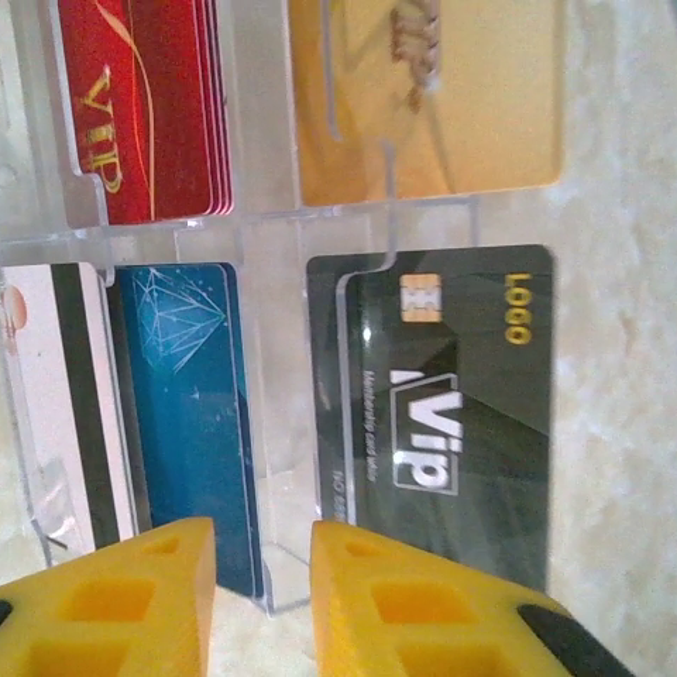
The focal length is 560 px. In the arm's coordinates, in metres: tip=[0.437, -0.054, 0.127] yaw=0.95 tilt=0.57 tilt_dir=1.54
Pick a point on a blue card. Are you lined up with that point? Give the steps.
Blue card: pixel (179, 309)
Spot straight below the gripper: (157, 445)
Error right in the image ≈ 0.005 m
Error up in the image ≈ 0.037 m
Image right, in the arm's axes = (cos(yaw), sin(yaw)) = (cos(0.95), sin(0.95)) = (0.582, 0.813)
Image up, in the arm's axes = (-sin(yaw), cos(yaw)) = (-0.813, 0.582)
Move = error right × image right + error up × image up = 0.005 × (0.582, 0.813) + 0.037 × (-0.813, 0.582) = (-0.027, 0.026) m
New position = tip + move = (0.437, -0.054) + (-0.027, 0.026) = (0.410, -0.028) m
Length of the move = √((-0.027)² + 0.026²) = 0.037 m
Lined up (within 0.02 m)? 0.037 ≥ 0.02, so no
